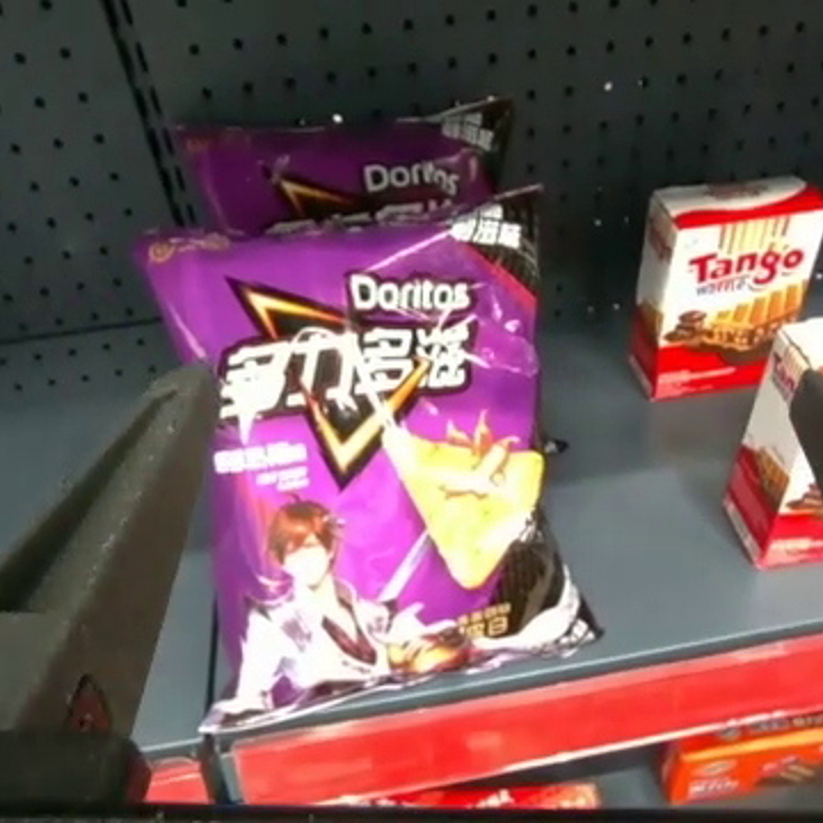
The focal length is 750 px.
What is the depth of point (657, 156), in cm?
51.4
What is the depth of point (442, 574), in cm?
34.1
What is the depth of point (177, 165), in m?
0.470
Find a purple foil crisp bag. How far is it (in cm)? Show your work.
Pixel: (394, 581)
Edge pixels: (337, 227), (399, 685)
Apparent size = sqrt((399 - 337)^2 + (685 - 227)^2) = 462 px
True size ≈ 21.8 cm
Depth = focal length * true size / apparent size = 750 * 21.8 / 462 = 35.4 cm
